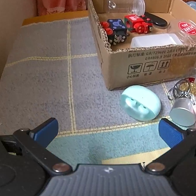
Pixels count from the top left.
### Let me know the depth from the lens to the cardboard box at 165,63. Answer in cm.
23.3

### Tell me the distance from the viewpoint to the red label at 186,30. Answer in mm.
289

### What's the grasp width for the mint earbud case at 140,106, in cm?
6.0

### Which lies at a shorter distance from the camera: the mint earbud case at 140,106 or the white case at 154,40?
mint earbud case

